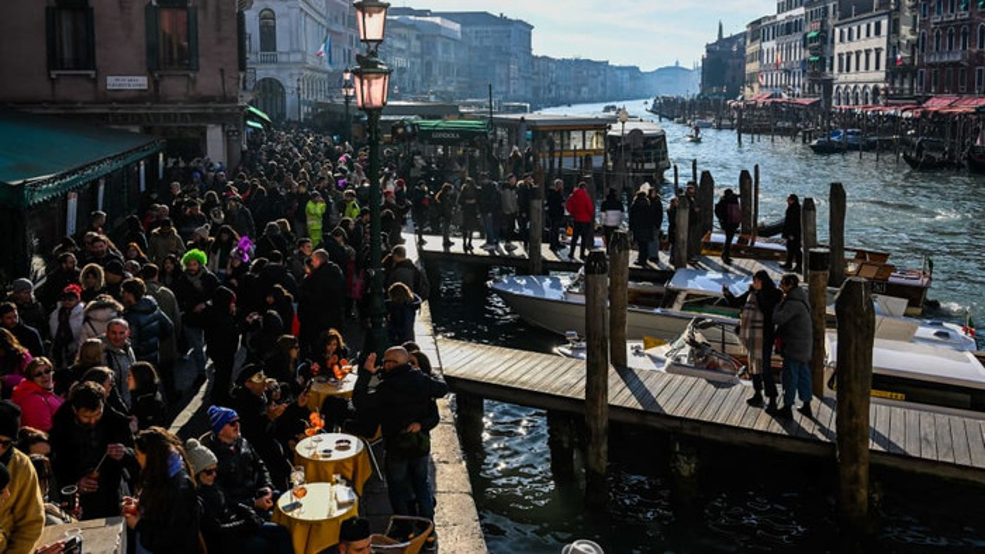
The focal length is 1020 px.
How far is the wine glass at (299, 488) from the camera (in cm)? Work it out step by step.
Edges: (298, 465), (299, 505)
Physical size ≈ 27.4 cm
Size in the image = √((299 - 298)² + (505 - 465)²) = 40 px
Distance from the camera = focal length · physical size / size in the image = 1020 · 27.4 / 40 = 698.7 cm
